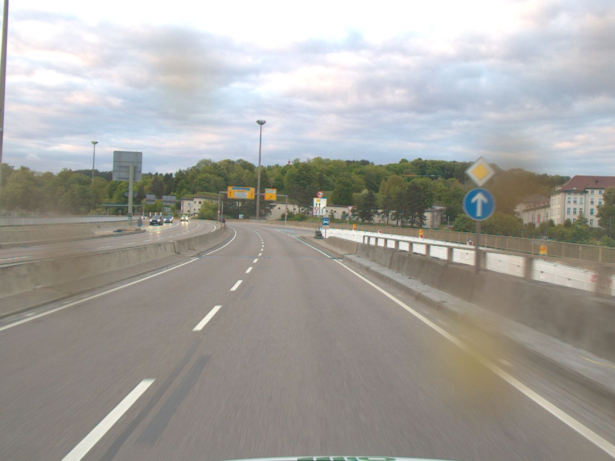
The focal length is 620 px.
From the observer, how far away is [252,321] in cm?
1016

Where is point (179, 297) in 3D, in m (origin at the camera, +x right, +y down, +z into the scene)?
(-2.79, 1.40, 13.57)

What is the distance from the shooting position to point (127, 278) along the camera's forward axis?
1788 cm

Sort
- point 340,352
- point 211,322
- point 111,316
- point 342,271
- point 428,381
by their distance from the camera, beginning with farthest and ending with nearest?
point 342,271
point 111,316
point 211,322
point 340,352
point 428,381

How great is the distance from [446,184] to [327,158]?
47123 millimetres

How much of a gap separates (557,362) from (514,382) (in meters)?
0.57

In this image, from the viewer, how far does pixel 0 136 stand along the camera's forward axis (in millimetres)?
66400

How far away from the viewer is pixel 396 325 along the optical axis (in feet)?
33.1

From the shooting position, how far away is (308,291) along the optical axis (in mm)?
15182

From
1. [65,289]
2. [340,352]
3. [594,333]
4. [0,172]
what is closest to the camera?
[594,333]

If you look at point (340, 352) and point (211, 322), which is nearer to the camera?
point (340, 352)

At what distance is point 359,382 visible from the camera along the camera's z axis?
6.31m

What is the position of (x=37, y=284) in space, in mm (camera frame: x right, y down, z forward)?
(-5772, 1100, 13333)

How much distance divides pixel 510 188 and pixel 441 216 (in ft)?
4.52

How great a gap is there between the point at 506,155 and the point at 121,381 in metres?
8.20

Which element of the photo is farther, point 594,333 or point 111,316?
point 111,316

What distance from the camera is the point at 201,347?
8.04 meters

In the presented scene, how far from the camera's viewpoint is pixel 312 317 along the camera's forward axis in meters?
10.8

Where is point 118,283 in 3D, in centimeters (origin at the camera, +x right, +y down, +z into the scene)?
(-514, 137, 1691)

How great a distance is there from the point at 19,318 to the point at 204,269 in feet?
41.1

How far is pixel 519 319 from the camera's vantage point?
30.8ft

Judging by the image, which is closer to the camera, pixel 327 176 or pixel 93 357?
pixel 93 357

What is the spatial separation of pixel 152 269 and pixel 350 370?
52.5 feet
